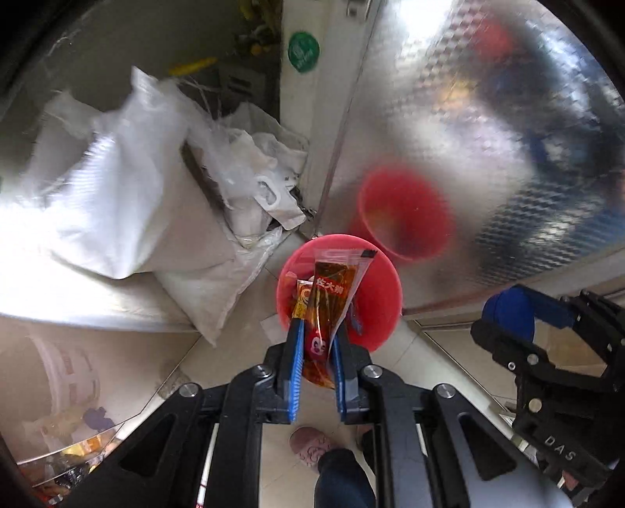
1. Which object lies further away from the lens, the point at [267, 113] or the point at [423, 412]? Answer in JSON.
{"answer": "point at [267, 113]"}
2. Which object lies further away from the lens, the point at [320, 125] or the point at [316, 337]? Answer in JSON.
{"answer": "point at [320, 125]"}
3. Which object lies further away from the lens, the point at [197, 363] or the point at [255, 126]? Answer in JSON.
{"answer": "point at [197, 363]"}
